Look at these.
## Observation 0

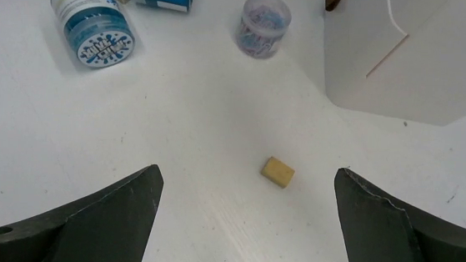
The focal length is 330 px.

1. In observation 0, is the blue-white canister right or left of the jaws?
left
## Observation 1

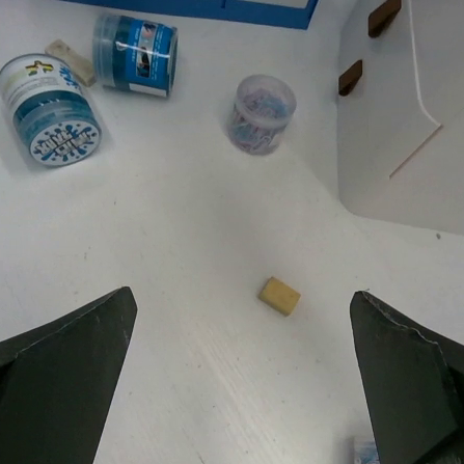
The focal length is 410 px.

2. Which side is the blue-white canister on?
left
